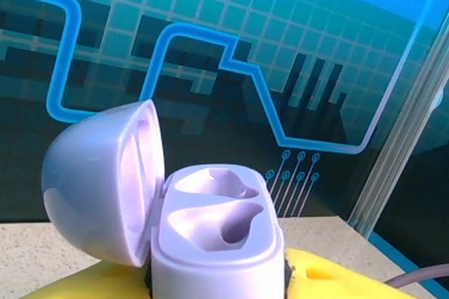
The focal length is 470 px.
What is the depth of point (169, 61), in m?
0.607
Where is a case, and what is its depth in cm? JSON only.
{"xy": [204, 225], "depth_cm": 8.0}
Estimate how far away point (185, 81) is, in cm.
63.0
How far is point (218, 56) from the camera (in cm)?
64.1
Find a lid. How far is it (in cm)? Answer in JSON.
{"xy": [103, 175], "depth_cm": 7.4}
